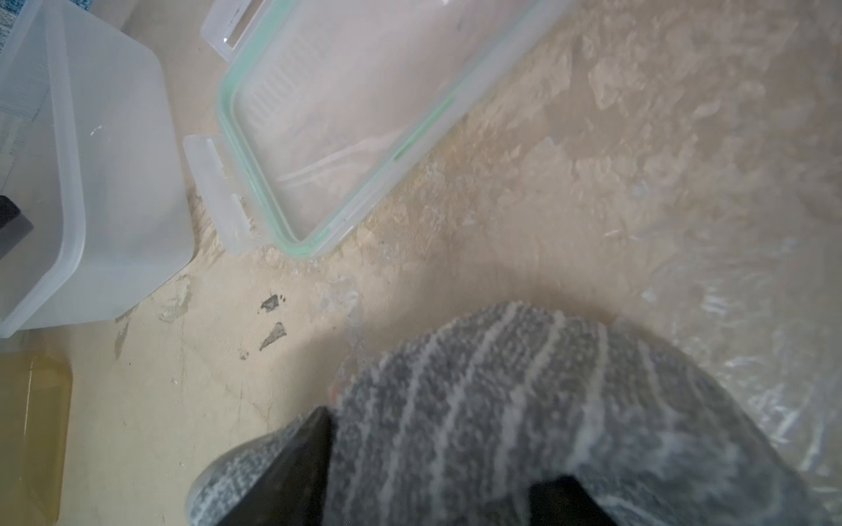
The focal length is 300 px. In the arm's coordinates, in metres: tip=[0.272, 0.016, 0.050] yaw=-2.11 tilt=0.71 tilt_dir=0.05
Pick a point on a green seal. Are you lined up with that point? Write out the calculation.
Green seal: at (340, 115)
Spot straight below the gripper: (418, 429)
Offset right in the picture ≈ -0.063 m
Offset up in the picture ≈ 0.132 m
Picture right, in the arm's axes = (cos(yaw), sin(yaw)) = (cos(-2.11), sin(-2.11)) = (-0.513, -0.858)
Picture up, in the arm's axes = (-sin(yaw), cos(yaw)) = (0.858, -0.513)
Move = offset right · picture right + offset up · picture up = -0.063 · (-0.513, -0.858) + 0.132 · (0.858, -0.513) = (0.146, -0.014) m
Target = tip + move = (0.272, 0.016) + (0.146, -0.014) = (0.418, 0.002) m
Distance to move = √(0.146² + (-0.014)²) = 0.147 m
Lined up (within 0.02 m)? 0.147 ≥ 0.02, so no
